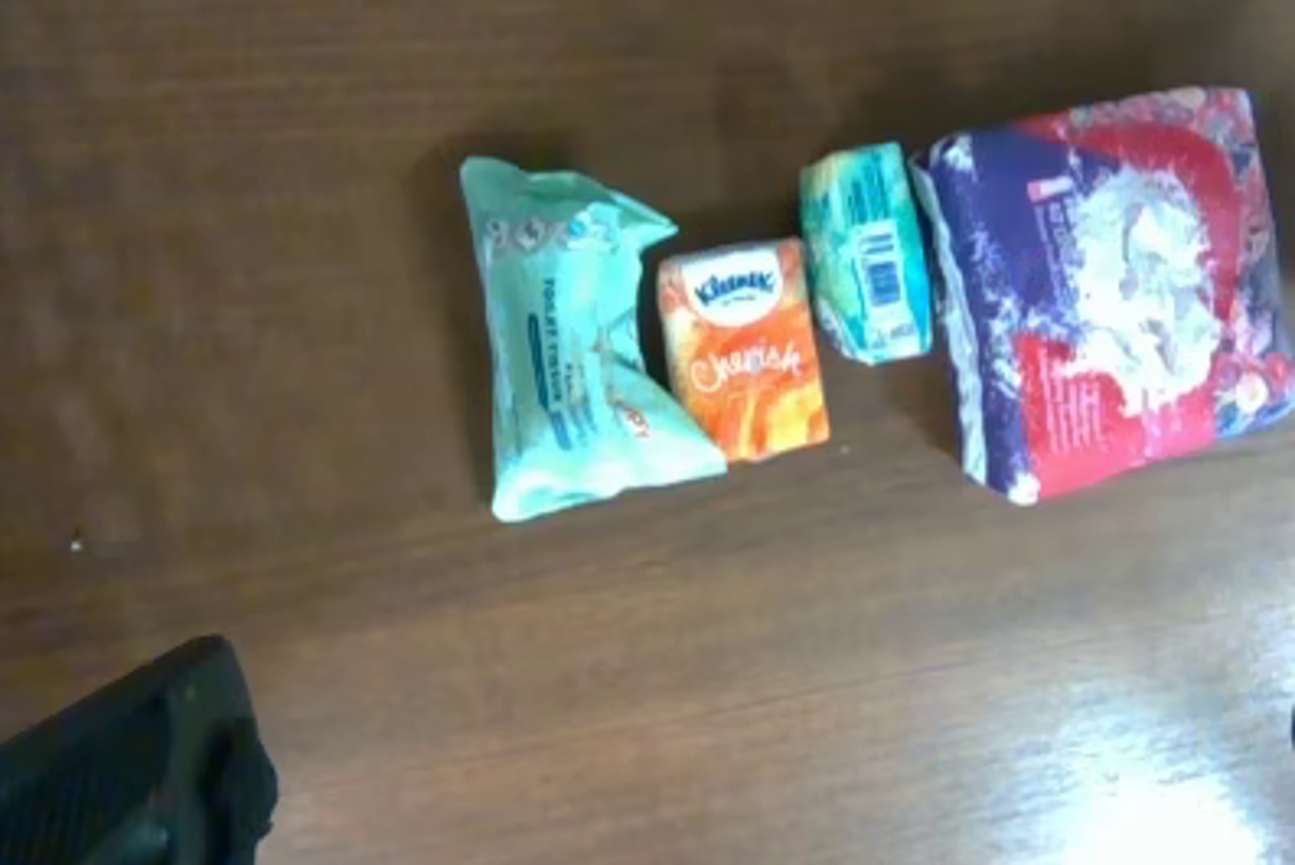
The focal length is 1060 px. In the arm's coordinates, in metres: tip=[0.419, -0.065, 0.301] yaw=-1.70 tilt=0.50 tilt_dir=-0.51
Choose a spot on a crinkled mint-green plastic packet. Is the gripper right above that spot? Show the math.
Crinkled mint-green plastic packet: at (601, 439)
Spot straight below the gripper: (621, 418)
Gap right in the image ≈ -0.006 m
Gap up in the image ≈ -0.007 m
Image right, in the arm's axes = (cos(yaw), sin(yaw)) = (cos(-1.70), sin(-1.70)) = (-0.129, -0.992)
Image up, in the arm's axes = (-sin(yaw), cos(yaw)) = (0.992, -0.129)
Move = gap right × image right + gap up × image up = -0.006 × (-0.129, -0.992) + (-0.007) × (0.992, -0.129) = (-0.006, 0.007) m
New position = tip + move = (0.419, -0.065) + (-0.006, 0.007) = (0.413, -0.058) m
Distance to move = √((-0.006)² + 0.007²) = 0.009 m
Lined up (within 0.02 m)? 0.009 < 0.02, so yes
